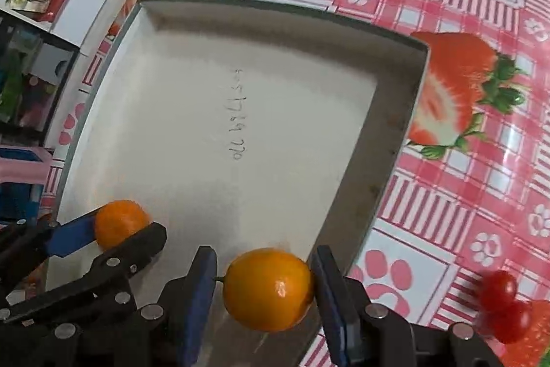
Give the 3D distance separating the tangerine at x=122, y=217 and the yellow fruit at x=268, y=285.
A: 0.117 m
B: 0.235 m
=> A: 0.117 m
Is the cherry tomato at x=498, y=290 nearer to the camera than the white tray at x=251, y=123, or the other way round?
A: the cherry tomato
B: the white tray
=> A: the cherry tomato
Judging by the image, how wide do you think the yellow fruit at x=268, y=285 is?
A: 0.021 m
B: 0.033 m
=> B: 0.033 m
